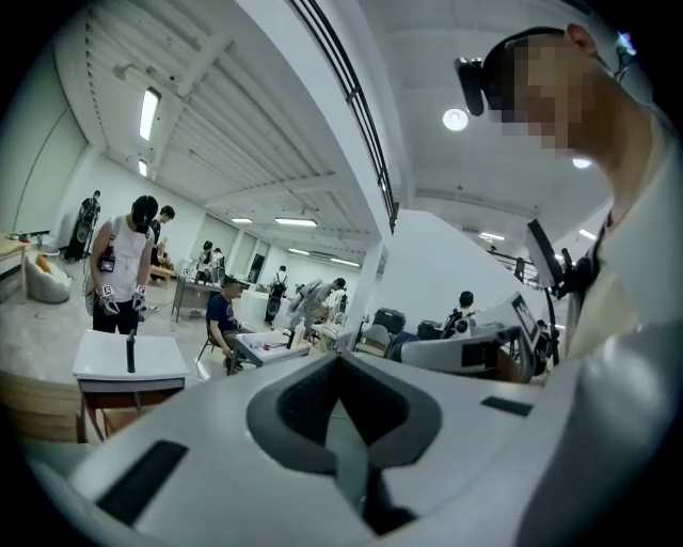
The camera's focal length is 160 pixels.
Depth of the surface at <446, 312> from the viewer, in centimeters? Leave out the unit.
293.8
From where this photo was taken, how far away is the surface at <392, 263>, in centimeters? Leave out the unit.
364.2
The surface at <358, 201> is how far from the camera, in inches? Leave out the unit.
80.2
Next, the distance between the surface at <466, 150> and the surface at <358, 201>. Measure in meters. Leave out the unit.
3.700
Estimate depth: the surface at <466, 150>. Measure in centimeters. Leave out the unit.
276.0
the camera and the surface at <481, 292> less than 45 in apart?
no
